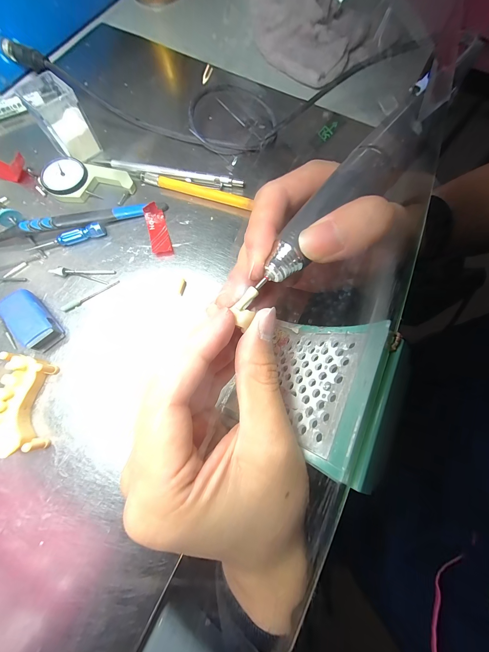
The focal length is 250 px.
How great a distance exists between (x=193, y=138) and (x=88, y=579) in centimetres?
34.0

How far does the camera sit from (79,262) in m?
0.203

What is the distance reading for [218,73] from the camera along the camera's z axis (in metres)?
0.279

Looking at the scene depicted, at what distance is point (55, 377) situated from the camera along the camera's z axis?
0.577 feet

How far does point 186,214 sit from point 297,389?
17.5 centimetres

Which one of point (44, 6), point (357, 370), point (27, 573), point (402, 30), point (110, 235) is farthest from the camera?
point (402, 30)

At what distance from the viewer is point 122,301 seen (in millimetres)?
197

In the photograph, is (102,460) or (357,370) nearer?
(357,370)

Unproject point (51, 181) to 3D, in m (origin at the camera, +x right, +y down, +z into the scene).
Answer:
(-0.166, -0.124, 0.214)

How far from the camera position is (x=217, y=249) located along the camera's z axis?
20.9 centimetres

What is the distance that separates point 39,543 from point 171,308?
6.45 inches

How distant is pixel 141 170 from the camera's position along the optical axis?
0.226 meters

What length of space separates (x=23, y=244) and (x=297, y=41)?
34.8 cm

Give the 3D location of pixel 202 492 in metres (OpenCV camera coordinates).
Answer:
(-0.015, 0.061, 0.091)

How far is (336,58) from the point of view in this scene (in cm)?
26.5

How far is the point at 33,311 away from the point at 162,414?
154 millimetres

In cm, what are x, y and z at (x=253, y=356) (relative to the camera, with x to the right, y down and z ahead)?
(0.4, 1.4, 11.0)

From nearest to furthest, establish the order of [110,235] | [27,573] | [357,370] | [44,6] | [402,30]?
[357,370]
[27,573]
[110,235]
[44,6]
[402,30]

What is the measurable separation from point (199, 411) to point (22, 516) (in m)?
0.133

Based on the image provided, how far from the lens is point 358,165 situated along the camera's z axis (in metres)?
0.115

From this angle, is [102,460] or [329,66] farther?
[329,66]

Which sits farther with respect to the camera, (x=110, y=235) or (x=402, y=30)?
(x=402, y=30)

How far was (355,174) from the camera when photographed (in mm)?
115
